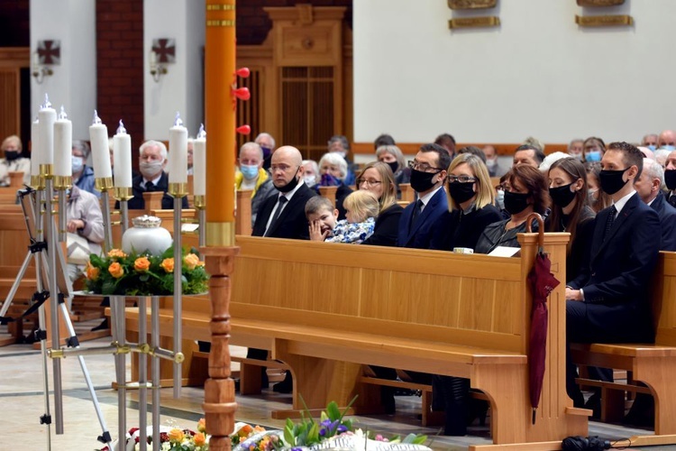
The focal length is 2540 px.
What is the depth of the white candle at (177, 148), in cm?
825.8
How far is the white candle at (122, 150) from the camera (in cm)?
860.9
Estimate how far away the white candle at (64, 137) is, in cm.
873.4
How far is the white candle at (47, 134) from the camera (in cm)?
885.2
